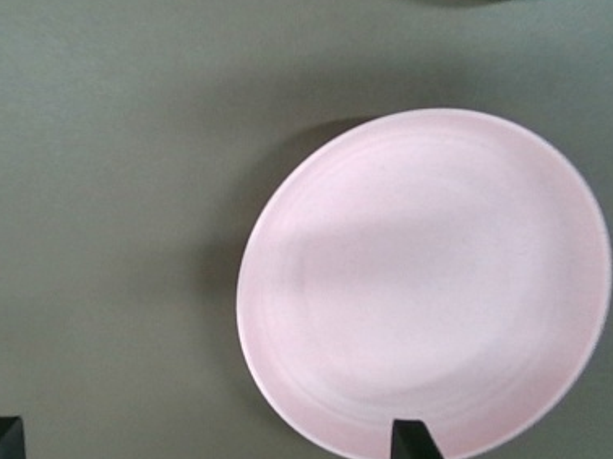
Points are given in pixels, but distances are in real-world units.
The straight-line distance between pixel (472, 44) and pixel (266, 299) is 17.4 cm.
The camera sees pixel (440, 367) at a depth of 37.6 cm.
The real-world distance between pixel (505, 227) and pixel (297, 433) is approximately 16.8 cm.
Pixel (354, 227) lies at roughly 34.8 cm from the camera.
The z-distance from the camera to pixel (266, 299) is 34.1 cm.
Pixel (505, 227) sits 36.1 cm from the camera.
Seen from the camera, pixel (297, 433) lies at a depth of 37.5 cm.
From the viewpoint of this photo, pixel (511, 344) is 37.7 cm away.
